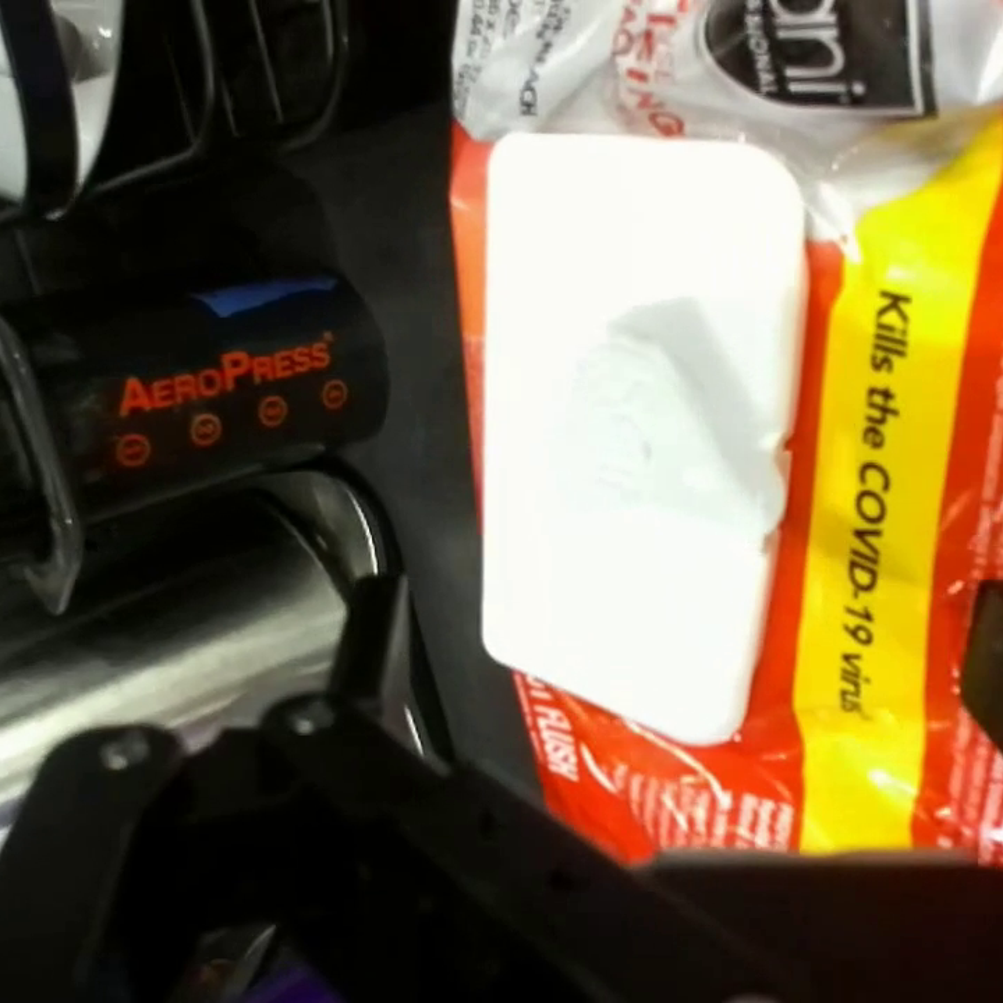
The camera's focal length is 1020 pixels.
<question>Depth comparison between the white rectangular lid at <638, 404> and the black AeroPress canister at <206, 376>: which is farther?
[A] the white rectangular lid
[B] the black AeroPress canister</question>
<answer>[B]</answer>
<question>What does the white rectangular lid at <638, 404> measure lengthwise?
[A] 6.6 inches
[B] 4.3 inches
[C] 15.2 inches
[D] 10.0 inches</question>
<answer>[B]</answer>
